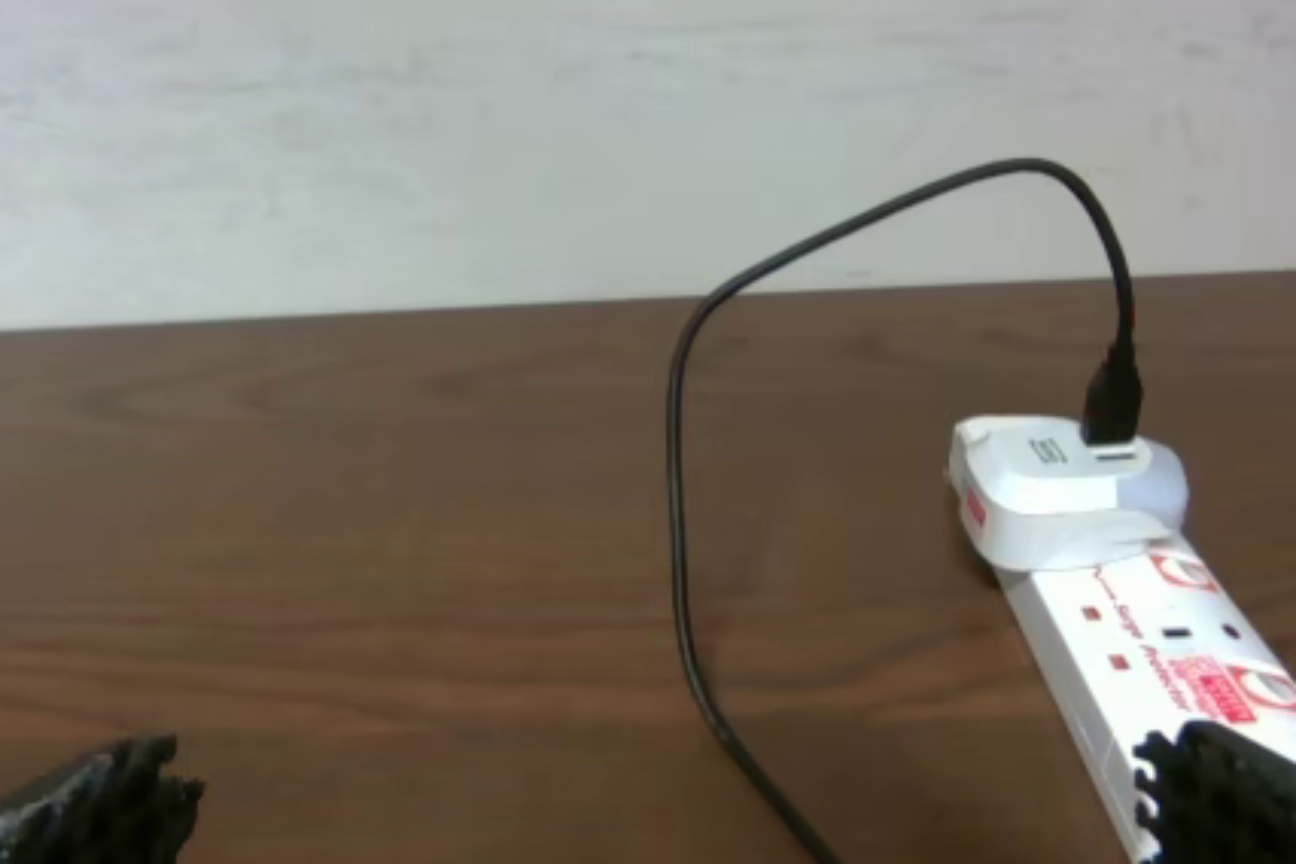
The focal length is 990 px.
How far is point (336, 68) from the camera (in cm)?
55.0
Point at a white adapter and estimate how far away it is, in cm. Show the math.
Position in the image: (1066, 500)
Opposite edges: (959, 494), (1188, 494)
Size in the image = 1188 − 959 = 229 px
True size ≈ 7.4 cm
Depth = focal length × true size / size in the image = 990 × 7.4 / 229 = 32.0 cm
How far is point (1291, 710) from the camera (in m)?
0.279
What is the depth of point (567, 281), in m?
0.615
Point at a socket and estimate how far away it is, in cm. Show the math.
Position in the image: (1154, 658)
Opposite edges: (1074, 742), (1269, 649)
Size in the image = √((1269 − 1074)² + (742 − 649)²) = 216 px
True size ≈ 6.7 cm
Depth = focal length × true size / size in the image = 990 × 6.7 / 216 = 30.7 cm
